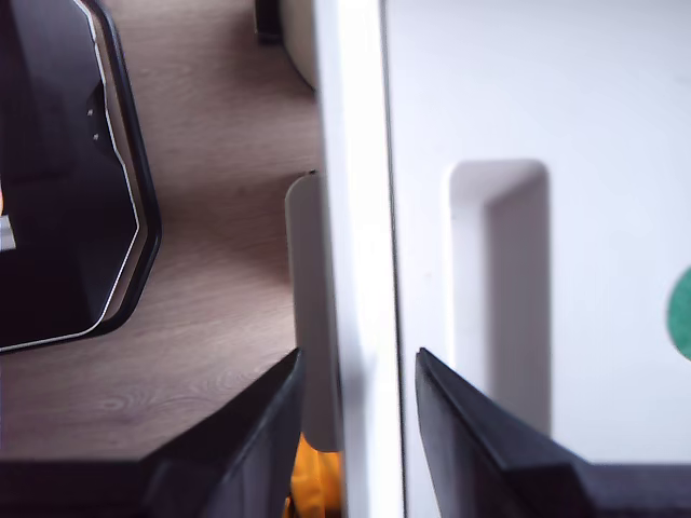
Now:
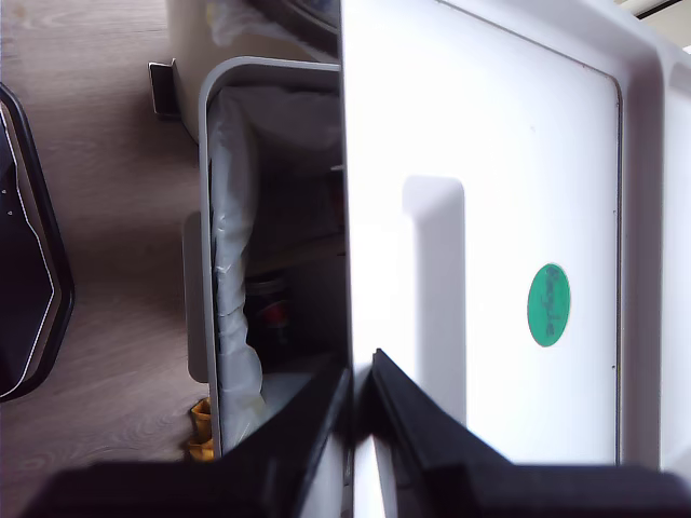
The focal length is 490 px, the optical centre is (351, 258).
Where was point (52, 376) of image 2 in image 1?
[135, 317]
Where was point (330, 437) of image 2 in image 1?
on the gripper
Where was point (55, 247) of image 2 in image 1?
[143, 180]
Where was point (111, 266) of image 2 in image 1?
[200, 205]
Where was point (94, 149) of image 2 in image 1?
[188, 73]
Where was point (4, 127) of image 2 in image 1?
[94, 42]
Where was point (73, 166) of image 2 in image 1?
[166, 92]
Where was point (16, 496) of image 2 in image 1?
[93, 436]
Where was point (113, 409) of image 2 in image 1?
[194, 358]
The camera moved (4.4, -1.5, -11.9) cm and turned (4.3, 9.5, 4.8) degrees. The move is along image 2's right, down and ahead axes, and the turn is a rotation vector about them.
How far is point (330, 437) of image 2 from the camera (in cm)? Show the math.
In image 1: it moves with the camera, so can't triangulate
Depth by eye: about 9.3 cm
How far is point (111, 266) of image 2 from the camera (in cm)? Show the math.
In image 1: (200, 205)
Lens distortion: small
Corrected for the turn = (200, 205) rotated by (-4.3, -9.5, -4.8) degrees = (104, 257)
Parallax in y = 257 - 266 = -9 px, too small to triangulate
Depth by eye: about 84.3 cm
